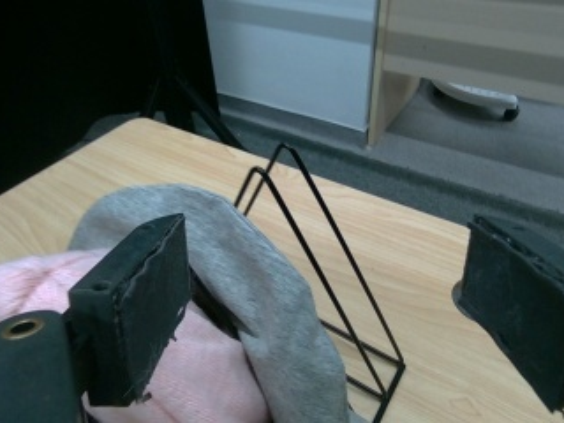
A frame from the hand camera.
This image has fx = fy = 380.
Q1. If you measured straight from the pink cloth at (x=203, y=371) to the grey cloth at (x=274, y=291) with a ruler, what would you get? Roughly is fine. Reply in plain English.
A1. The real-world distance between the pink cloth at (x=203, y=371) and the grey cloth at (x=274, y=291) is approximately 41 mm.

Q2. Which lies at a shorter distance from the camera: the rack at (x=335, y=265) or the grey cloth at (x=274, y=291)? Reply in plain English.
A2. Looking at the rack at (x=335, y=265) and the grey cloth at (x=274, y=291), the camera sits closer to the grey cloth.

Q3. what is distance of the pink cloth at (x=203, y=371) to the camera
Roughly is fine. Reply in plain English.
A3. The photo places the pink cloth at (x=203, y=371) at a depth of 151 mm.

Q4. The point at (x=393, y=406) and the point at (x=402, y=154): which is further from the camera? Reply in plain English.
A4. Of the point at (x=393, y=406) and the point at (x=402, y=154), the one farther from the camera is the point at (x=402, y=154).

Q5. From the camera's point of view, is the point at (x=78, y=268) or the point at (x=404, y=319) farther away? Reply in plain English.
A5. Of the pair the point at (x=404, y=319) and the point at (x=78, y=268), the one farther out is the point at (x=404, y=319).

Q6. Which one is farther, camera-wise: the point at (x=178, y=300) or the point at (x=356, y=136)? Reply in plain English.
A6. Ranking the point at (x=178, y=300) and the point at (x=356, y=136) by depth, the farther comes out as the point at (x=356, y=136).

Q7. What's the depth of the point at (x=506, y=265) in this frame? Roughly is fine. Reply in plain English.
A7. From where the picture was taken, the point at (x=506, y=265) is about 80 mm away.

Q8. Now find how far the rack at (x=335, y=265) is from the point at (x=356, y=136). Roughly is fine. Reply in plain English.
A8. The distance separating the point at (x=356, y=136) and the rack at (x=335, y=265) is roughly 1227 mm.

